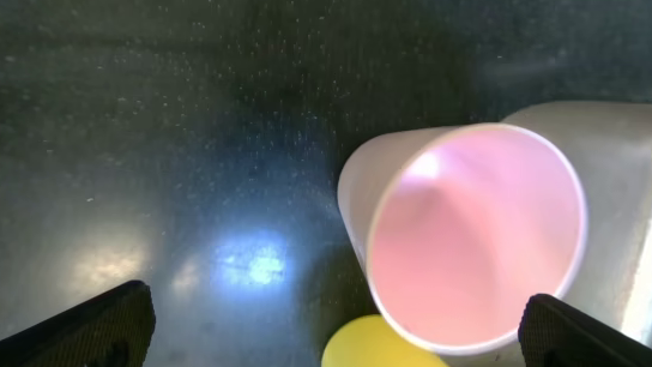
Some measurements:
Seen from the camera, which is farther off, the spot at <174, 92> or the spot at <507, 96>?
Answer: the spot at <507, 96>
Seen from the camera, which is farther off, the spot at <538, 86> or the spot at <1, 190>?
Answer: the spot at <538, 86>
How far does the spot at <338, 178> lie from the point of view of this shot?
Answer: ~20.0 centimetres
